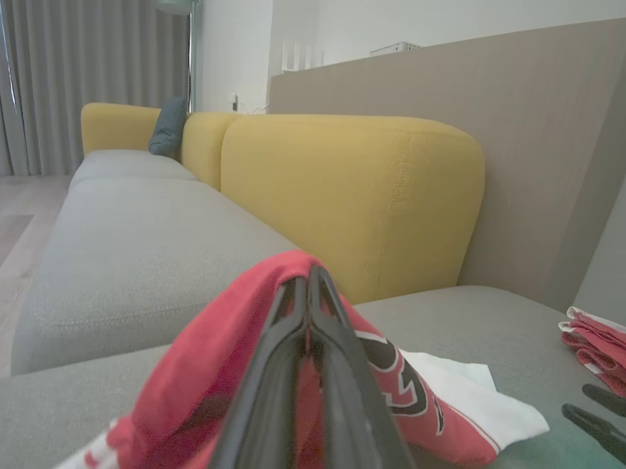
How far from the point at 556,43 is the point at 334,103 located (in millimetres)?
756

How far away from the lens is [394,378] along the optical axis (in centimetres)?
15.3

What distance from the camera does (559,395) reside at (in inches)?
13.28

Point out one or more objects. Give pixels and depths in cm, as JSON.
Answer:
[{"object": "dark cushion", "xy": [168, 127], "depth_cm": 215.2}, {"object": "yellow backrest", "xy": [357, 195], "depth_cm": 68.6}]

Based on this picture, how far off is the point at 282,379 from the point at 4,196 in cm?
294.0

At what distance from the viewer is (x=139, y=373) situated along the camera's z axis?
0.307 meters

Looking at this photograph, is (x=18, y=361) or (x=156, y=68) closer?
(x=18, y=361)

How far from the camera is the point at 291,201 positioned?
36.86 inches

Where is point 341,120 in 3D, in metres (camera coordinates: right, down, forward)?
(0.072, -0.290, 0.821)

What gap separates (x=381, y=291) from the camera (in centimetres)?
68.3

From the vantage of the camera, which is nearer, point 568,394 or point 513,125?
point 568,394

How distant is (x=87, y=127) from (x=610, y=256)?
291.2 centimetres

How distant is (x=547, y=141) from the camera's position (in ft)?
2.157

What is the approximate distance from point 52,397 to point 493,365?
0.463 metres

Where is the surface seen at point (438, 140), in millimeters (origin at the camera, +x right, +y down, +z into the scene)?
(247, -185, 638)

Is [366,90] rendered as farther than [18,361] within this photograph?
Yes

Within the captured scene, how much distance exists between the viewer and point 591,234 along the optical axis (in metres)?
0.726

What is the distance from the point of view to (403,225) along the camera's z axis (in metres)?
0.640
